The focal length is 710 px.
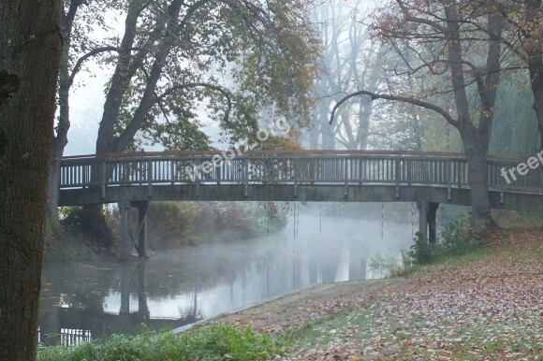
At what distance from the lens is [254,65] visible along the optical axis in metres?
24.4

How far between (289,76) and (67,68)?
7220 mm

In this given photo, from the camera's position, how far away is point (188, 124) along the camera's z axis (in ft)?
85.6

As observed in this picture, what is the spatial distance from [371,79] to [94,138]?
77.6 feet

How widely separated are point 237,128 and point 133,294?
836 cm

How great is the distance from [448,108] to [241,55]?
8.51 m

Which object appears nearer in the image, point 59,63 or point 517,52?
point 59,63

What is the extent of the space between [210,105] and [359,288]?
11.2m

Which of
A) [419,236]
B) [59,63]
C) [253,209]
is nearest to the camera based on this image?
[59,63]

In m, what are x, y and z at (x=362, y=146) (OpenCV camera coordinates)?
(6.25, -2.34, 48.78)

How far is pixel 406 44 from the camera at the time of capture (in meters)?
18.7

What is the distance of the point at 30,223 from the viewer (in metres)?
4.08

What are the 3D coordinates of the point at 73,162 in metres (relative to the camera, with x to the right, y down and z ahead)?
(-7.11, -0.66, 25.41)

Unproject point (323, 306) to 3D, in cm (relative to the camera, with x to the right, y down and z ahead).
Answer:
(101, 245, 1386)

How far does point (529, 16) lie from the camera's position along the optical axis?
13.9 metres

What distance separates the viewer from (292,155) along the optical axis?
2375cm

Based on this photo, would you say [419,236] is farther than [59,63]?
Yes

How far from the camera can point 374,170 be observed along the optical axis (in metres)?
23.5

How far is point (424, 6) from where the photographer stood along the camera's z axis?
59.7 ft

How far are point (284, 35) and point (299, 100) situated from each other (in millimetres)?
2435

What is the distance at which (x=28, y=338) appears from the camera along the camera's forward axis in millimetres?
4096

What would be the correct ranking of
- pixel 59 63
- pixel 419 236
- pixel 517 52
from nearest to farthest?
pixel 59 63
pixel 517 52
pixel 419 236

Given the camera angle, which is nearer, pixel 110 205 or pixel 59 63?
pixel 59 63
